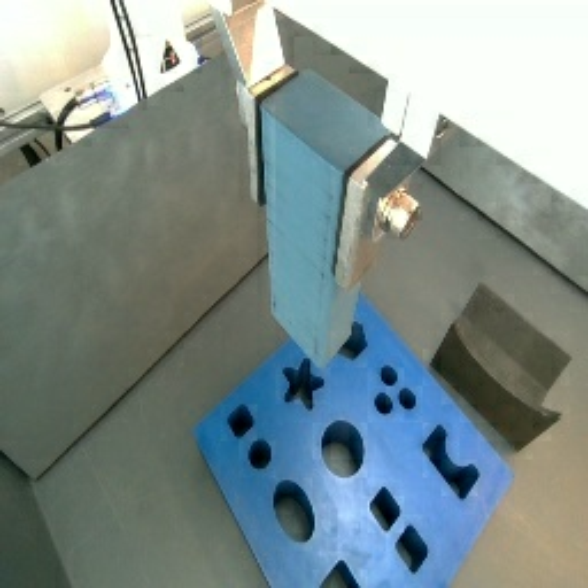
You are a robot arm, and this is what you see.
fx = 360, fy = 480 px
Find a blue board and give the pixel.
345,449
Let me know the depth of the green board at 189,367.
not in this picture
